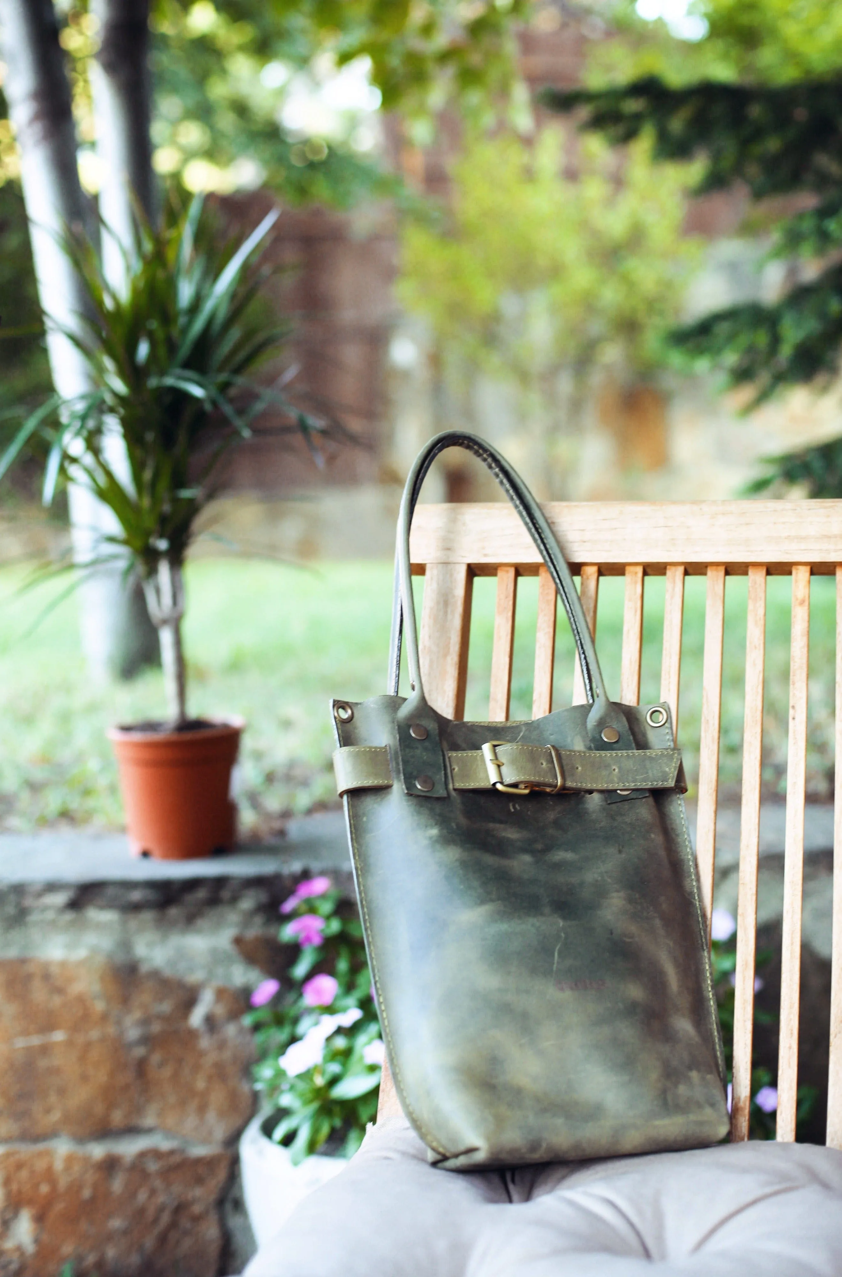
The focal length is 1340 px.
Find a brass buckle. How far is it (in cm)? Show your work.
Pixel: (525, 788)
Edge pixels: (486, 764), (564, 782)
Apparent size = sqrt((564 - 486)^2 + (782 - 764)^2) = 80 px
Real size ≈ 6.4 cm
Depth = focal length * real size / apparent size = 1340 * 6.4 / 80 = 107.2 cm
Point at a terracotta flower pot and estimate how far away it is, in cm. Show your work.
Pixel: (179, 788)
Edge pixels: (178, 732), (180, 860)
Apparent size = sqrt((180 - 178)^2 + (860 - 732)^2) = 128 px
Real size ≈ 15.0 cm
Depth = focal length * real size / apparent size = 1340 * 15.0 / 128 = 157.0 cm
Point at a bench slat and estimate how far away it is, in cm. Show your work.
Pixel: (750, 855)
Edge pixels: (739, 1138), (758, 567)
Apparent size = sqrt((758 - 739)^2 + (1138 - 567)^2) = 571 px
Real size ≈ 49.5 cm
Depth = focal length * real size / apparent size = 1340 * 49.5 / 571 = 116.2 cm
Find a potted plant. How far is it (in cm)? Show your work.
Pixel: (310, 1059)
Edge pixels: (266, 1240), (330, 880)
Apparent size = sqrt((330 - 266)^2 + (1240 - 880)^2) = 366 px
Real size ≈ 39.4 cm
Depth = focal length * real size / apparent size = 1340 * 39.4 / 366 = 144.3 cm
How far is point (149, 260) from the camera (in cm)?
159.1
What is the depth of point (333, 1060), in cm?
144.2
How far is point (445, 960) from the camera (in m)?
1.022
